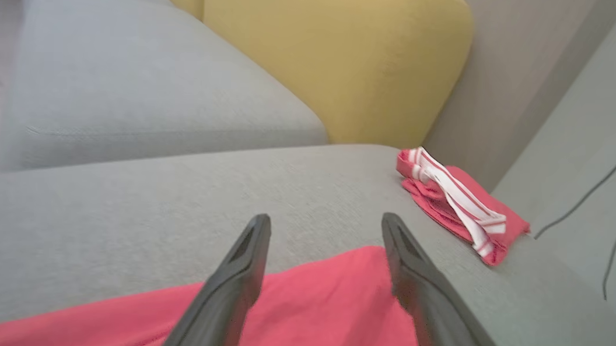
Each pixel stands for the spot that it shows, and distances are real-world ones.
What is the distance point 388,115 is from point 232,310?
68.6cm

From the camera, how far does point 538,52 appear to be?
61.9cm

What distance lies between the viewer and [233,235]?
248 mm

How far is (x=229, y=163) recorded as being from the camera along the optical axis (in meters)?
0.361

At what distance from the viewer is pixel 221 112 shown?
1.788ft

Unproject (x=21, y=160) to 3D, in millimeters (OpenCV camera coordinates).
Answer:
(-380, -17, 384)

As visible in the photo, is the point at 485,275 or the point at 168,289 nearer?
the point at 168,289

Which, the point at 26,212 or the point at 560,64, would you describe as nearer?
the point at 26,212

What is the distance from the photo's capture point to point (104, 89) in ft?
1.571

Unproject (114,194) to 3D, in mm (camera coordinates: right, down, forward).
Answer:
(-173, 20, 259)

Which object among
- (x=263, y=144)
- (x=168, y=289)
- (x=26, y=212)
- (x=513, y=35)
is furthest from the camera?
(x=513, y=35)

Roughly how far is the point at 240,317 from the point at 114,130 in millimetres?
458

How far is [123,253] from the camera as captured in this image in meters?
0.206

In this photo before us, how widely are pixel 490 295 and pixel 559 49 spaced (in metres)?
0.611

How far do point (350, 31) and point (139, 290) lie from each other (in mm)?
663

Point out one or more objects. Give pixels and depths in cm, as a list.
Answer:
- red garment (312,326): 15.0 cm

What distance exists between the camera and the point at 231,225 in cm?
25.8

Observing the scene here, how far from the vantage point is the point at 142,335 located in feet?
0.412
